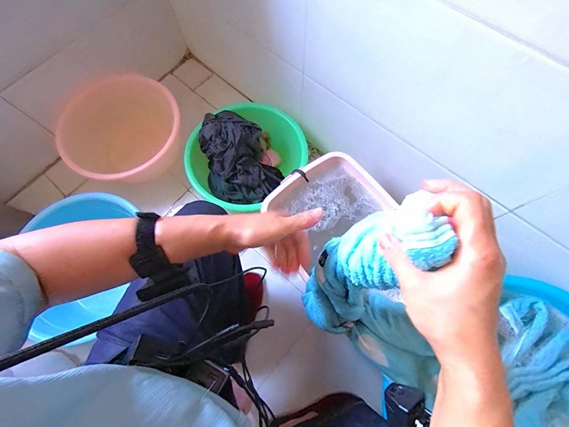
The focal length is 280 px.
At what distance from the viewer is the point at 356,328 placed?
602 mm

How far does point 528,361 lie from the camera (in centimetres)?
66.0

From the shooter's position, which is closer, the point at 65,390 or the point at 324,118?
the point at 65,390

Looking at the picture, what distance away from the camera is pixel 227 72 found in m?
1.294

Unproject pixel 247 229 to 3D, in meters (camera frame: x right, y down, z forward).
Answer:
(-0.044, 0.019, 0.334)

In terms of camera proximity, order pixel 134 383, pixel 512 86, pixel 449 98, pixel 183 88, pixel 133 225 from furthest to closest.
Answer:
1. pixel 183 88
2. pixel 449 98
3. pixel 512 86
4. pixel 133 225
5. pixel 134 383

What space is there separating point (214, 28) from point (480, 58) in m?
1.014

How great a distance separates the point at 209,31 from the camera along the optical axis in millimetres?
1163

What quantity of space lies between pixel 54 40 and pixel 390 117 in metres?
0.928

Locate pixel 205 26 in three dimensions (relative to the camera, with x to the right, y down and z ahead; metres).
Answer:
(-0.321, -0.766, 1.146)

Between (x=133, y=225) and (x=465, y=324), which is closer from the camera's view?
(x=465, y=324)

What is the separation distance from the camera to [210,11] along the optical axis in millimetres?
1085

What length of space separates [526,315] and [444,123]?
1.689 feet

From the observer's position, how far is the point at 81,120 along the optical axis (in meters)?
0.900

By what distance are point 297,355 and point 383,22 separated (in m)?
0.840

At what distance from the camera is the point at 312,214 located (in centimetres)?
34.7

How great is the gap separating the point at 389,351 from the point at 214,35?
1297mm

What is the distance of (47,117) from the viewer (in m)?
0.826

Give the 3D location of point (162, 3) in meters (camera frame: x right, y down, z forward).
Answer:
(-0.439, -0.757, 1.012)

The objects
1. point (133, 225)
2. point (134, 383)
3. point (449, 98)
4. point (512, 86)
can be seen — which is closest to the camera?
point (134, 383)

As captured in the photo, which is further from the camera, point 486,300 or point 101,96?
point 101,96

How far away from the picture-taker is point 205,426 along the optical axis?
0.867 feet

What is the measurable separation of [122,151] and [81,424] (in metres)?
1.060
